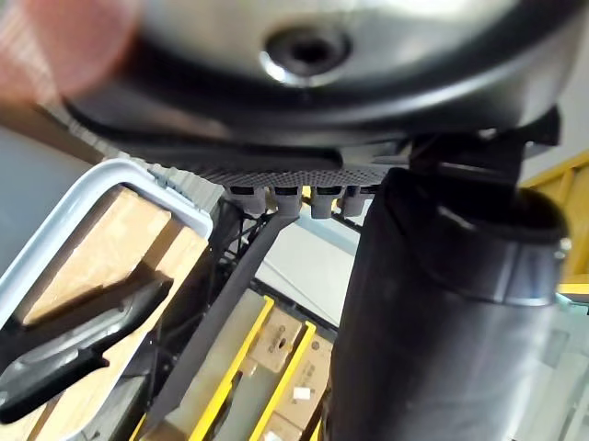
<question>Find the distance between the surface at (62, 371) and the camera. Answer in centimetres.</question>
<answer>40.6</answer>
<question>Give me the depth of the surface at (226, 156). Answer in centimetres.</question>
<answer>6.1</answer>
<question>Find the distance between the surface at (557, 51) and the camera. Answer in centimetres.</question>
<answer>3.9</answer>
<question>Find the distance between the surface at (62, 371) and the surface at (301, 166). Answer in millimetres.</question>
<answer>544</answer>
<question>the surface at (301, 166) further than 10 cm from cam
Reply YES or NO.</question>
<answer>NO</answer>
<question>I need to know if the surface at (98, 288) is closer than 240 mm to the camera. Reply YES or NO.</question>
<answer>NO</answer>
